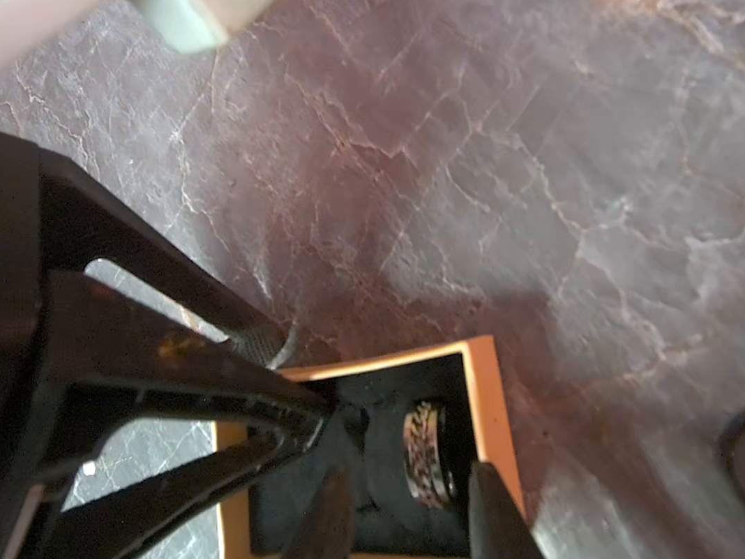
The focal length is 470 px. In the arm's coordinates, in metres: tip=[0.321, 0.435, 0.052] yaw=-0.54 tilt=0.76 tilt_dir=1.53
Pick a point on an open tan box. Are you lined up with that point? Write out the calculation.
Open tan box: at (495, 400)
Going straight down, the gripper lands at: (426, 481)
Gap right in the image ~ 0.014 m
Gap up in the image ~ 0.015 m
Image right, in the arm's axes = (cos(yaw), sin(yaw)) = (cos(-0.54), sin(-0.54)) = (0.858, -0.514)
Image up, in the arm's axes = (-sin(yaw), cos(yaw)) = (0.514, 0.858)
Move = gap right * image right + gap up * image up = 0.014 * (0.858, -0.514) + 0.015 * (0.514, 0.858) = (0.020, 0.006) m
Goal = tip + move = (0.321, 0.435) + (0.020, 0.006) = (0.341, 0.441) m
Distance to move = sqrt(0.020**2 + 0.006**2) = 0.021 m
Lined up (within 0.02 m)? 0.021 >= 0.02, so no
